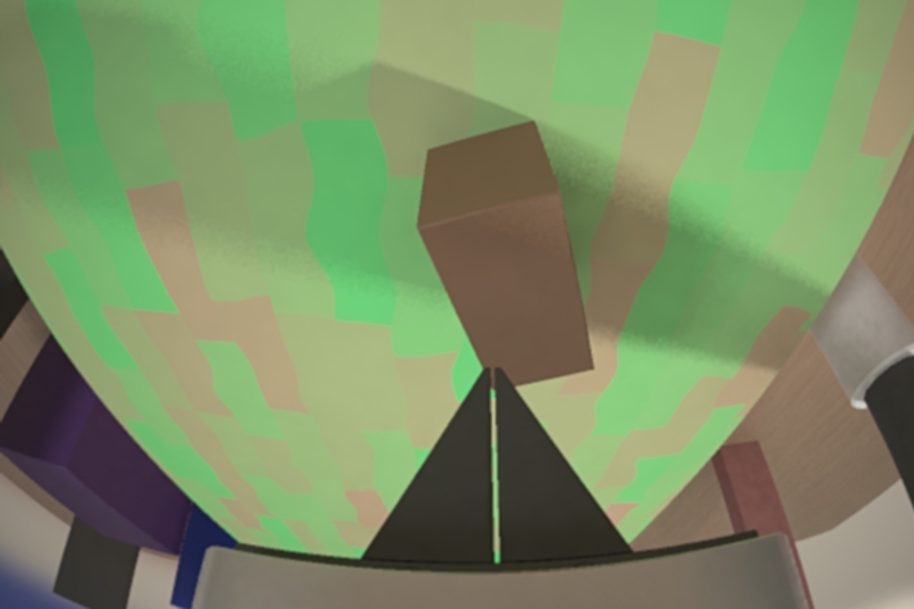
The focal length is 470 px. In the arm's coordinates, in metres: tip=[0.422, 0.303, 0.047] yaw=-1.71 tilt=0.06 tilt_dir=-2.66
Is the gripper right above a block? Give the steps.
Block: pixel (506, 253)
Going straight down, the gripper lands at: (487, 294)
Offset right in the picture: about 0.006 m
Offset up in the picture: about 0.017 m
Picture right, in the arm's axes = (cos(yaw), sin(yaw)) = (cos(-1.71), sin(-1.71)) = (-0.139, -0.990)
Picture up, in the arm's axes = (-sin(yaw), cos(yaw)) = (0.990, -0.139)
Move = offset right * picture right + offset up * picture up = 0.006 * (-0.139, -0.990) + 0.017 * (0.990, -0.139) = (0.016, -0.008) m
New position = tip + move = (0.422, 0.303) + (0.016, -0.008) = (0.438, 0.295) m
Length of the move = sqrt(0.016^2 + (-0.008)^2) = 0.018 m
Lined up (within 0.02 m)? 0.018 < 0.02, so yes
